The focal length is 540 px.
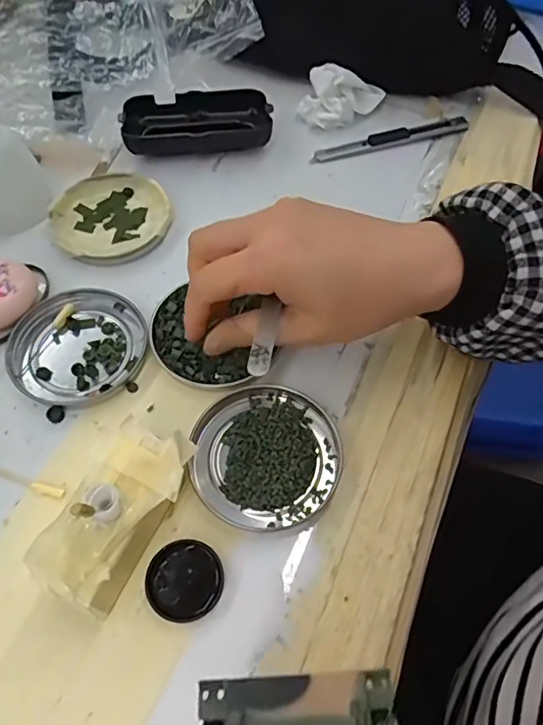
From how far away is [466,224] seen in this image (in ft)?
0.92

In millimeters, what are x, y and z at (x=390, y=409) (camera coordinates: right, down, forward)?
(68, 27, 309)

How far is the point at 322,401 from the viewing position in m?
0.31

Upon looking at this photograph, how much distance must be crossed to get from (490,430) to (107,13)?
88.9 cm

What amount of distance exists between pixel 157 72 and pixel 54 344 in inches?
10.12

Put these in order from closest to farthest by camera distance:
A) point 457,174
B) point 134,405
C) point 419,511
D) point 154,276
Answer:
point 419,511 < point 134,405 < point 154,276 < point 457,174

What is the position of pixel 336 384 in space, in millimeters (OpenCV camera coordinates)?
(38, 13, 314)

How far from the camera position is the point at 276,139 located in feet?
1.38

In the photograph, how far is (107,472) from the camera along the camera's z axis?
9.98 inches

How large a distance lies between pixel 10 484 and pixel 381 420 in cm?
20.3

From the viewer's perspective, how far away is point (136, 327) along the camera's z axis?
33.1cm

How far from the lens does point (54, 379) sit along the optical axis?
0.31m

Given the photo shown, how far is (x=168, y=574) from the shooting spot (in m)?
0.26

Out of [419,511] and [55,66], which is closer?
[419,511]

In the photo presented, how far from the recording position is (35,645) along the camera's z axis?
24.4 cm

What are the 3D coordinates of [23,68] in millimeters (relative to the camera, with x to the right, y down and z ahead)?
(-192, -228, 418)

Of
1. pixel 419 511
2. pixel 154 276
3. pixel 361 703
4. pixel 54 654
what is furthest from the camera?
pixel 154 276

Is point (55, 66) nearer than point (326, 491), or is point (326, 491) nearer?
point (326, 491)

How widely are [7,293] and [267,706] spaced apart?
279 mm

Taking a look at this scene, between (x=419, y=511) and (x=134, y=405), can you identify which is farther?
(x=134, y=405)

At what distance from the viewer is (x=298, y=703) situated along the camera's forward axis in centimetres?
11.8

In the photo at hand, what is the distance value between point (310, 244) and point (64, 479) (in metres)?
0.17

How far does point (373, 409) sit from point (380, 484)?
0.146 ft
